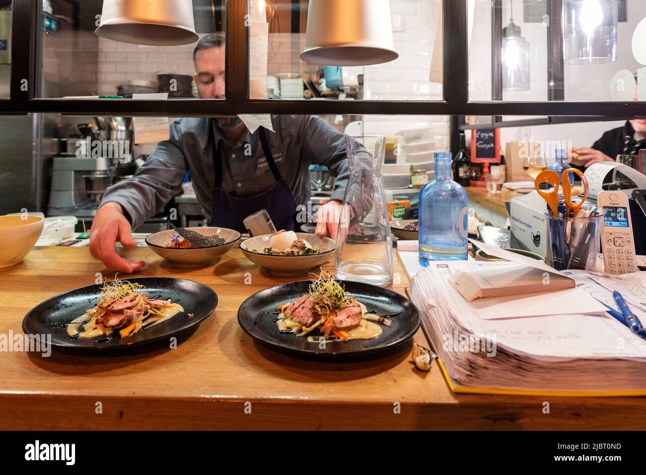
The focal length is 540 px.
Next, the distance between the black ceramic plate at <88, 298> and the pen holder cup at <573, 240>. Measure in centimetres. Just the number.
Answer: 80.2
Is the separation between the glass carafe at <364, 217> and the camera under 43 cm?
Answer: No
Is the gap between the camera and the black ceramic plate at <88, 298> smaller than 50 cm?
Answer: No
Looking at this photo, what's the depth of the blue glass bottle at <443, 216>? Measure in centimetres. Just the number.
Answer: 104.1
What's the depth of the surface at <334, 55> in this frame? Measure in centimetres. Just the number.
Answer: 96.6
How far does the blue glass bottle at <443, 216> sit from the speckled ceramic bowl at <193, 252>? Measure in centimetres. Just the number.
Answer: 48.7
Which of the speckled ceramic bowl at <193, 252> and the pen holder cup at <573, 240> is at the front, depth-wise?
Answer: pen holder cup
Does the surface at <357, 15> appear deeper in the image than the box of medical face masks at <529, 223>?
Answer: No
